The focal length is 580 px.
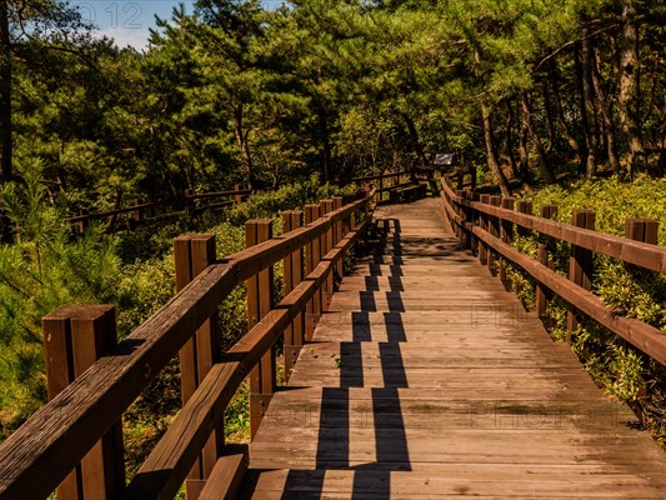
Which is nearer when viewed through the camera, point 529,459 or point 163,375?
point 529,459

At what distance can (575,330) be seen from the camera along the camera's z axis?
5094 mm

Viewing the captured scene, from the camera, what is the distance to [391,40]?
709 inches

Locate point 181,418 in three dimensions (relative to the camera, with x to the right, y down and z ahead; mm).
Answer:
(-590, 657, 2294)

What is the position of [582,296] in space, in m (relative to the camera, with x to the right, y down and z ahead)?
(1.83, 0.34, 4.25)

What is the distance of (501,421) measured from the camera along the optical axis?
3843 millimetres

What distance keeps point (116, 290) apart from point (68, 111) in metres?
13.2

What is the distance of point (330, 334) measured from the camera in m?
6.03

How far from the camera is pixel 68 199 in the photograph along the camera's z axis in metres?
5.86

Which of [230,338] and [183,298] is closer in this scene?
[183,298]

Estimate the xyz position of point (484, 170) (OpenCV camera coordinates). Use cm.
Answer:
(1094, -574, 4206)

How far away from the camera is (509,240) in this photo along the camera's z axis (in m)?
8.04

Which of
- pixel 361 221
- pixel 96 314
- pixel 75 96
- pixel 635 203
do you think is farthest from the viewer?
pixel 75 96

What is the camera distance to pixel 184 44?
2496 centimetres

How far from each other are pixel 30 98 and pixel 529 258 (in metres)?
17.3

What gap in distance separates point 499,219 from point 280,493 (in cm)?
648

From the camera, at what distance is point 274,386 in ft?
14.2

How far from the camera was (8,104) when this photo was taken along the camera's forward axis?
586 inches

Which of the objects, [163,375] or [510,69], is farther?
[510,69]

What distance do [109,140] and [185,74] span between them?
702 centimetres

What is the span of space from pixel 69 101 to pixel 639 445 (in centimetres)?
1905

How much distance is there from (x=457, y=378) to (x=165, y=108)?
23.8 meters

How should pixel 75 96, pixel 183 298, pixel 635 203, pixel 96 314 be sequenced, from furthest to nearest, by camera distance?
pixel 75 96, pixel 635 203, pixel 183 298, pixel 96 314
